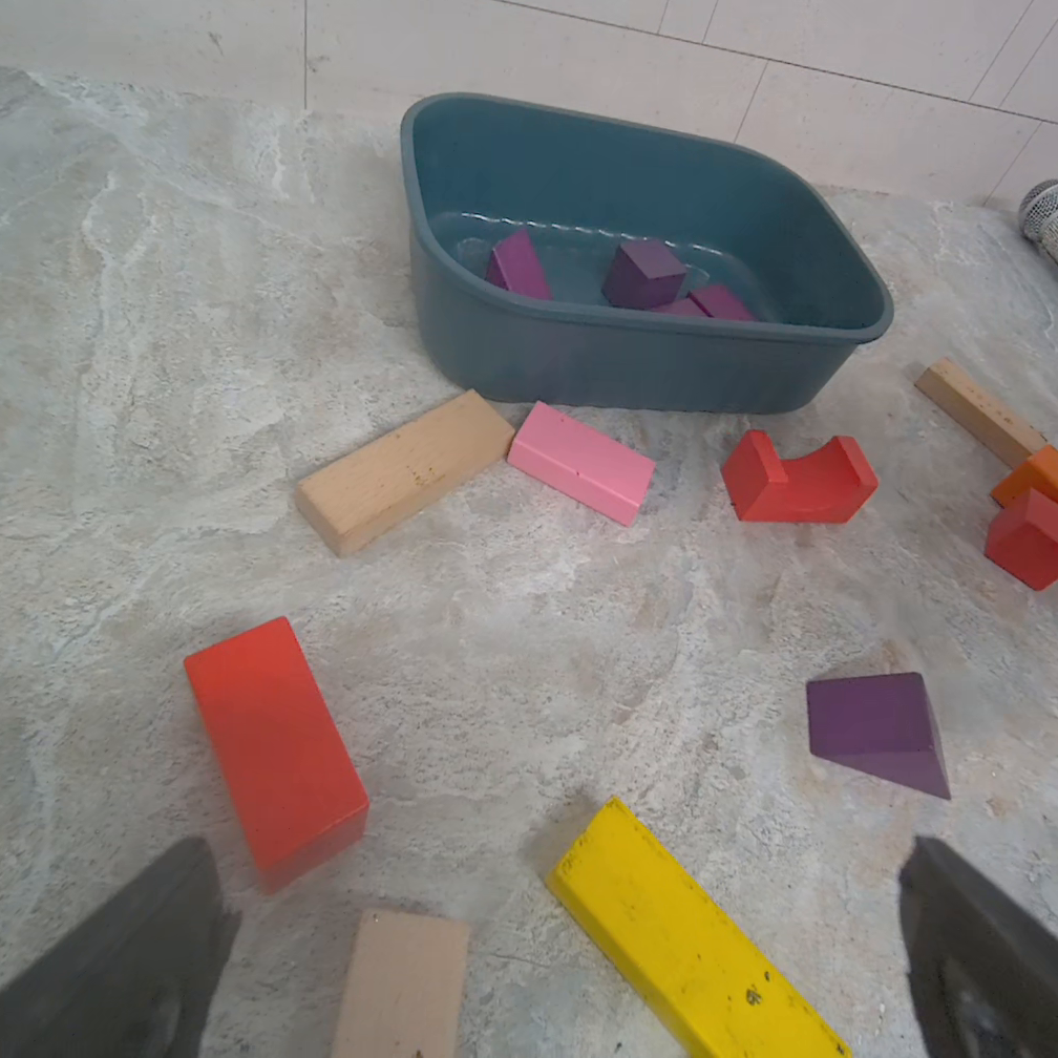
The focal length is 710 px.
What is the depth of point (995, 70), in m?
0.601
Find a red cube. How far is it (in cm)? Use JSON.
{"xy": [1035, 535], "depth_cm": 35.0}
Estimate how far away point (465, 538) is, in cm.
28.2
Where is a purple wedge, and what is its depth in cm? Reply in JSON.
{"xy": [877, 729], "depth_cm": 26.8}
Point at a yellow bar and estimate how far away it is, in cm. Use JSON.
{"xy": [683, 934], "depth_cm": 20.4}
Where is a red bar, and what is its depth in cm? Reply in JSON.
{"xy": [274, 745], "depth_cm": 19.8}
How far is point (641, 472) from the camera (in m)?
0.309
